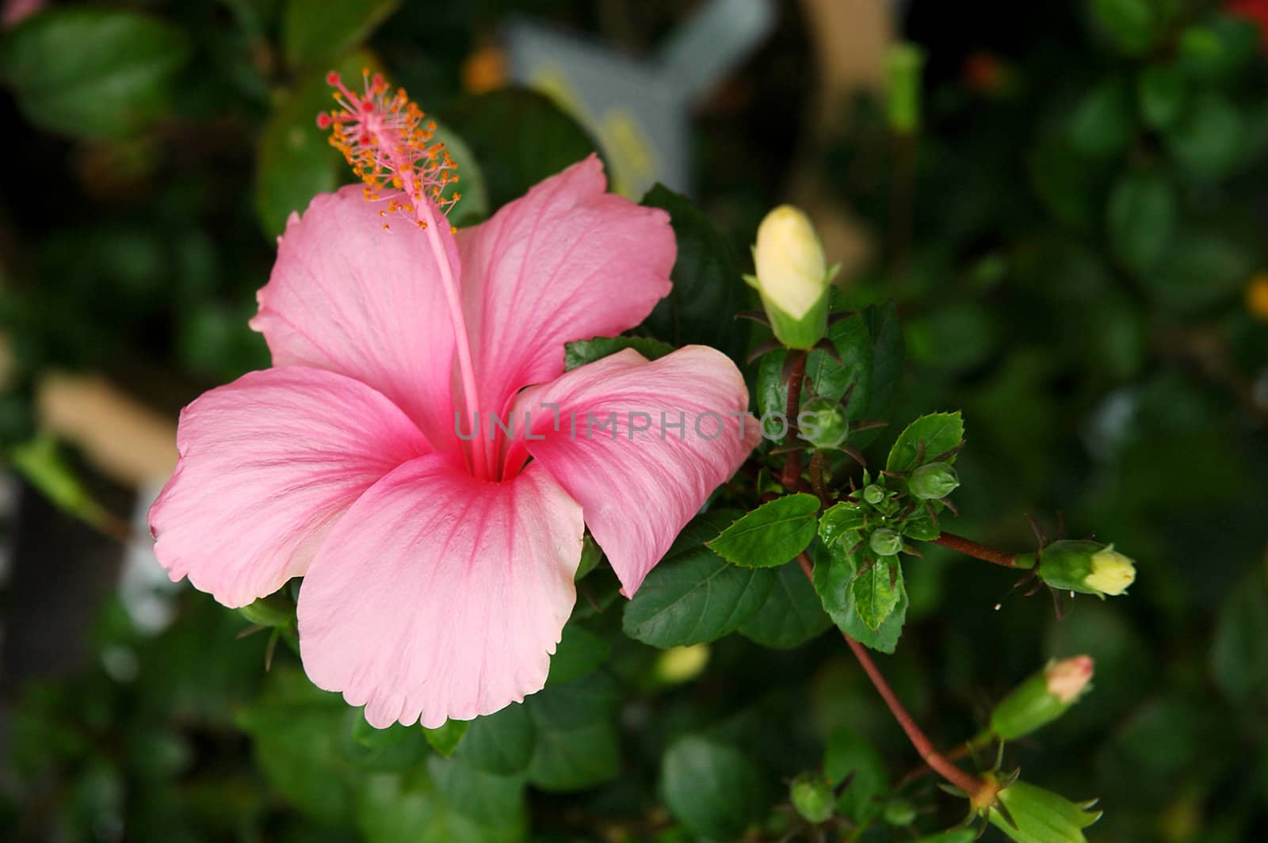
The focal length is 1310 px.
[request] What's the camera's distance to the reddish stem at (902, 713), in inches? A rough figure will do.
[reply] 12 in
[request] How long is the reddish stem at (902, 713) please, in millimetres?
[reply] 67 mm
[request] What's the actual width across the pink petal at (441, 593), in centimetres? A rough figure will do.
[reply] 6 cm
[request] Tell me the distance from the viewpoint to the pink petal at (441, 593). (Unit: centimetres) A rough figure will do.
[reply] 26 cm
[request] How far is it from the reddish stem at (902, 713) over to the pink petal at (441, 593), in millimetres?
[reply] 109 mm
